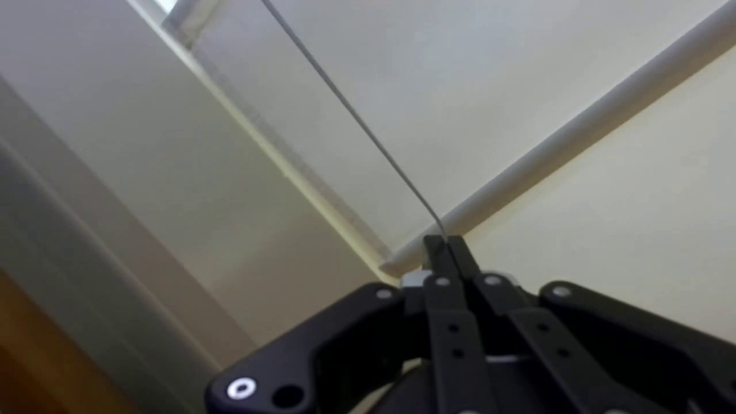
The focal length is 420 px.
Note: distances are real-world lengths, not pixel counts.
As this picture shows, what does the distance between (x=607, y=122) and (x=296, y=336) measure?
8.98 inches

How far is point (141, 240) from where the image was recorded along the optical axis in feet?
1.311

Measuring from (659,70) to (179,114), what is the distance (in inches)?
12.95

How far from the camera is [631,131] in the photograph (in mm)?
246

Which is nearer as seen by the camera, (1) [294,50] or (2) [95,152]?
(1) [294,50]

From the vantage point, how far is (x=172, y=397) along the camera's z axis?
46.5 cm

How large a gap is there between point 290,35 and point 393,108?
0.083 m

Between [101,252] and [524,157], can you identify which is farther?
[101,252]

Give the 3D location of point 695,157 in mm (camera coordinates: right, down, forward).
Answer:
(186, -30, 241)

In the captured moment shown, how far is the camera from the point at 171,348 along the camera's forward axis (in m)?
0.439

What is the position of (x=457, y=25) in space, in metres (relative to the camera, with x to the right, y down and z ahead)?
(0.052, -0.109, 0.250)

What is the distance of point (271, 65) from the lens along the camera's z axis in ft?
0.956

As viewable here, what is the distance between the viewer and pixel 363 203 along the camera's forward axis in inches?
12.13

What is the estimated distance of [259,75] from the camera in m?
0.297

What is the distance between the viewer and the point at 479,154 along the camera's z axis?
0.271 meters

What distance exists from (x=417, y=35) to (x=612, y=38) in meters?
0.108

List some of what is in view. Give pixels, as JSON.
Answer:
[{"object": "thin cord", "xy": [357, 117]}]
